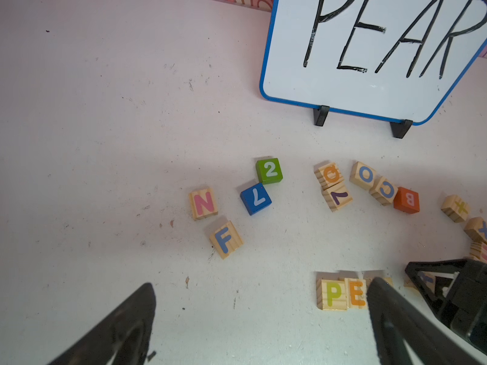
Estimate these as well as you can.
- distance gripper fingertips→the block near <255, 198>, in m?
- 0.162 meters
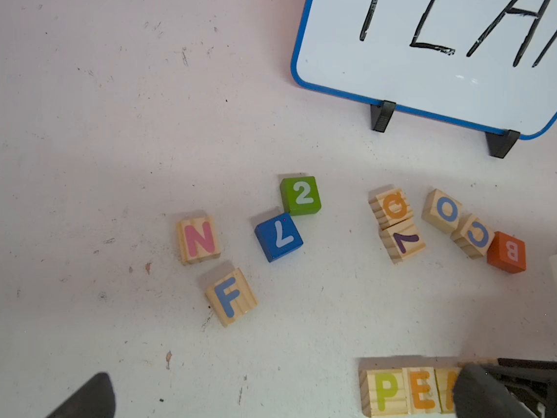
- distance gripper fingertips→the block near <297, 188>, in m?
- 0.202 meters
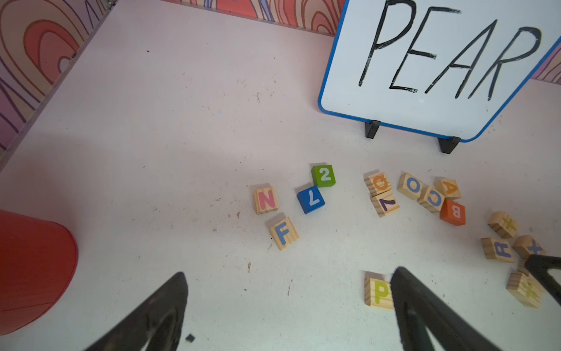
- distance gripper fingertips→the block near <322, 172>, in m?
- 0.216 meters
